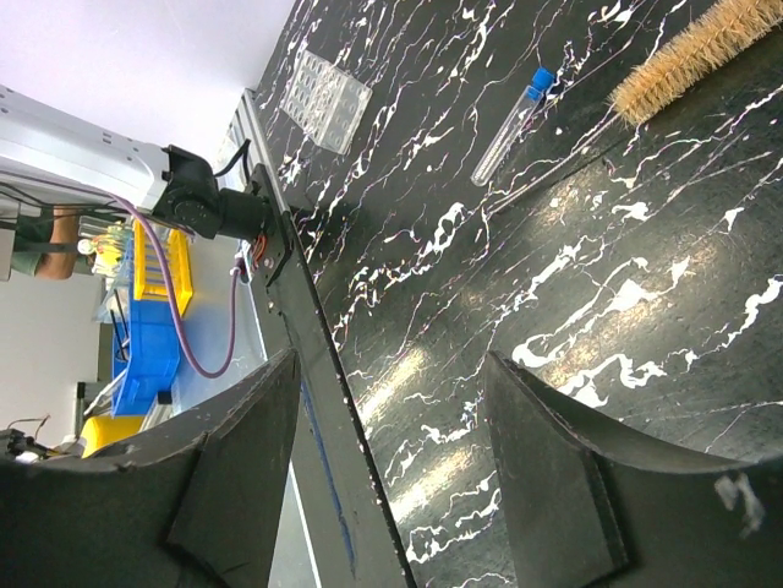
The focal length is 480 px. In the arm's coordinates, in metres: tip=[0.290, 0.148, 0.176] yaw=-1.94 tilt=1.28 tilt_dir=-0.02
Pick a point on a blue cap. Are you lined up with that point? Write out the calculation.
Blue cap: at (542, 82)
Spot straight below the gripper: (630, 386)
Error right in the image ~ -0.026 m
Error up in the image ~ 0.201 m
Image right, in the arm's axes = (cos(yaw), sin(yaw)) = (cos(-1.94), sin(-1.94)) = (-0.361, -0.933)
Image up, in the arm's axes = (-sin(yaw), cos(yaw)) = (0.933, -0.361)
Move = error right * image right + error up * image up = -0.026 * (-0.361, -0.933) + 0.201 * (0.933, -0.361) = (0.197, -0.048) m
Goal = tip + move = (0.290, 0.148) + (0.197, -0.048) = (0.487, 0.100) m
Length of the move = sqrt(0.197**2 + (-0.048)**2) = 0.203 m
Lined up (within 0.02 m)? 0.203 >= 0.02, so no
